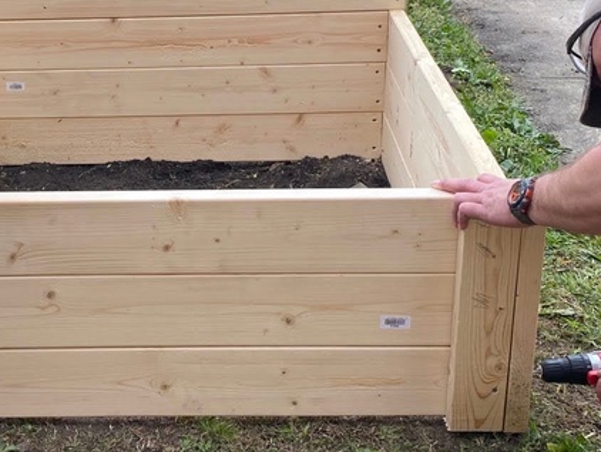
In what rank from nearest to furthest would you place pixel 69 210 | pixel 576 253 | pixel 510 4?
pixel 69 210
pixel 576 253
pixel 510 4

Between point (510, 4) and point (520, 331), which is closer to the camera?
point (520, 331)

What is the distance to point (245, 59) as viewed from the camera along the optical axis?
13.9 feet

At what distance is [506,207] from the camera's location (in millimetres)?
2345

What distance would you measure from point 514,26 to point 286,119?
2.69 m

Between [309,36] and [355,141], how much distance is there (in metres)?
0.51

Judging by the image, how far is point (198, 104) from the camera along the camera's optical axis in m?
4.34

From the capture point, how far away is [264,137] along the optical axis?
443 cm

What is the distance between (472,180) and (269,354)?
69 cm

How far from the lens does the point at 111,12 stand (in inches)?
160

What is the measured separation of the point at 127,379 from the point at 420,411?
0.78 meters

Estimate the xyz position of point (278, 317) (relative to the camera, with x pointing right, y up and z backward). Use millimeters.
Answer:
(-60, -231, -2736)

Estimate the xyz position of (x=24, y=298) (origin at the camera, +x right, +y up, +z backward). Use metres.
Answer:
(-0.70, -0.19, -2.65)

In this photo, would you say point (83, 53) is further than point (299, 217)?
Yes

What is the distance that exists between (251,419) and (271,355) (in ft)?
0.71

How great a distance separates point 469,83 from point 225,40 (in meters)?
1.70

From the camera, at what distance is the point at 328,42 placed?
13.9 feet

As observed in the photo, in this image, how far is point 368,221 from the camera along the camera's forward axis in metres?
2.63

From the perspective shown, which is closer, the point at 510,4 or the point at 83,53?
the point at 83,53

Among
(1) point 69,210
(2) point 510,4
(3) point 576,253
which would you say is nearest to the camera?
(1) point 69,210

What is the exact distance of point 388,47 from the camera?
13.8ft

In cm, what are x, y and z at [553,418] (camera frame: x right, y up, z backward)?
(66, -50, -297)

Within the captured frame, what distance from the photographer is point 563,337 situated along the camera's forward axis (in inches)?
132
